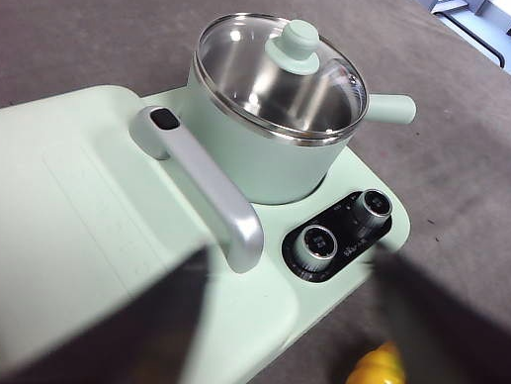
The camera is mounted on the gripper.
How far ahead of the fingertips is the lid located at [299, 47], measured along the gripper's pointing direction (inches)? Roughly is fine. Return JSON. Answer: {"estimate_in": 10}
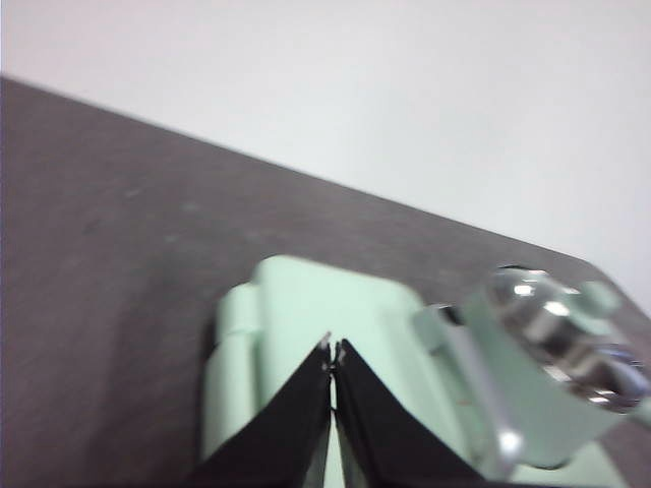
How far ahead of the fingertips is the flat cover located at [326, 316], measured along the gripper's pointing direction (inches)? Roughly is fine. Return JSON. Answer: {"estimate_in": 8}
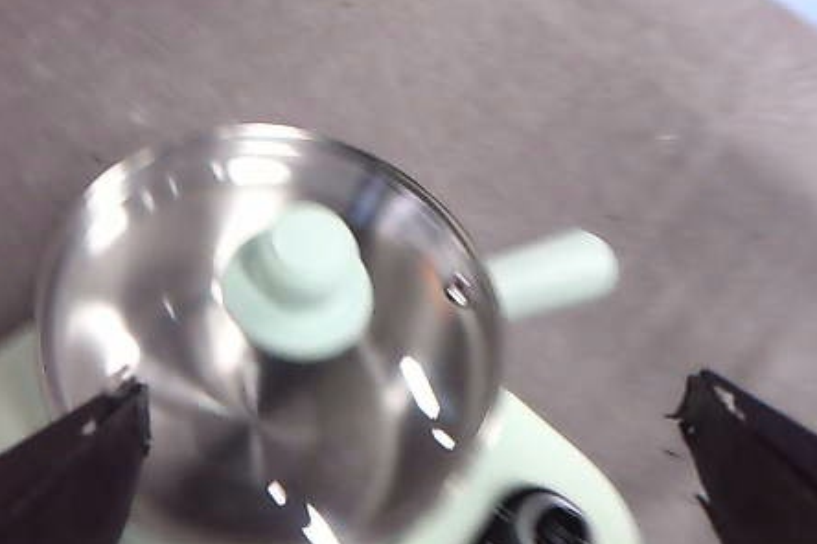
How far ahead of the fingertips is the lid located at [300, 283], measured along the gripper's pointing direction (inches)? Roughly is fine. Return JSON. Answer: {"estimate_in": 5}
